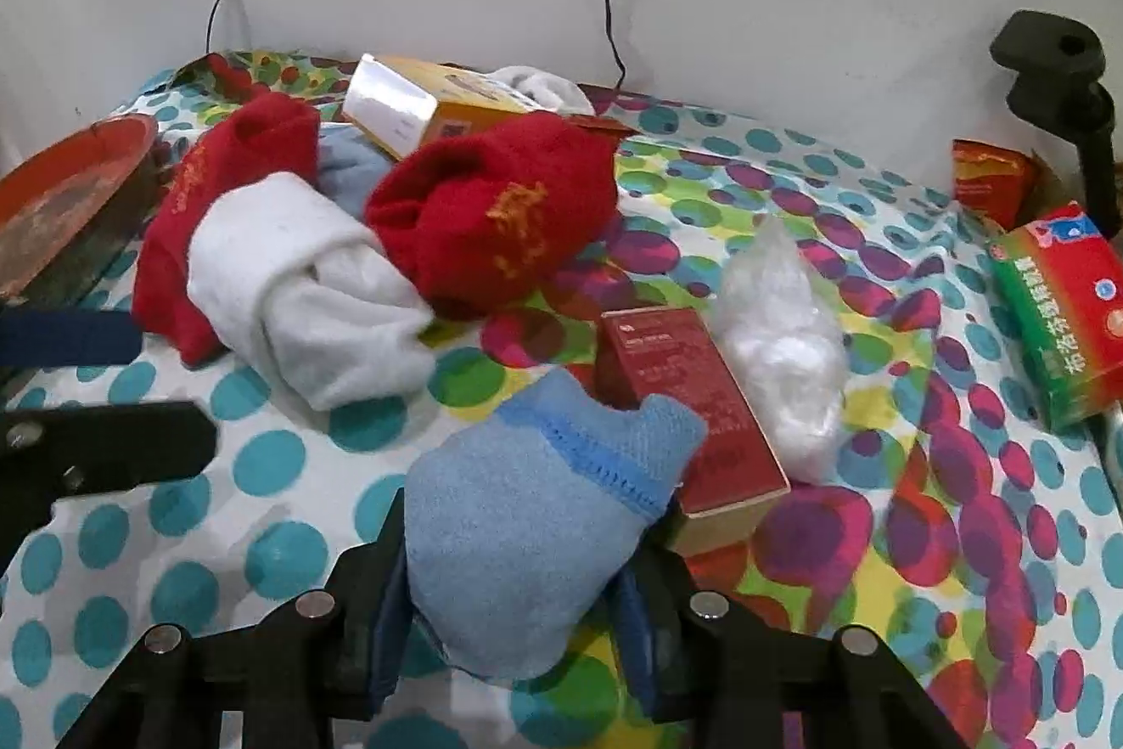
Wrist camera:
depth of the red box near (656, 349) (cm):
12.6
the red box near (656, 349) ↔ the light blue sock near (529, 509) distance (cm):
5.9
viewer distance to the light blue sock near (529, 509) (cm):
8.8
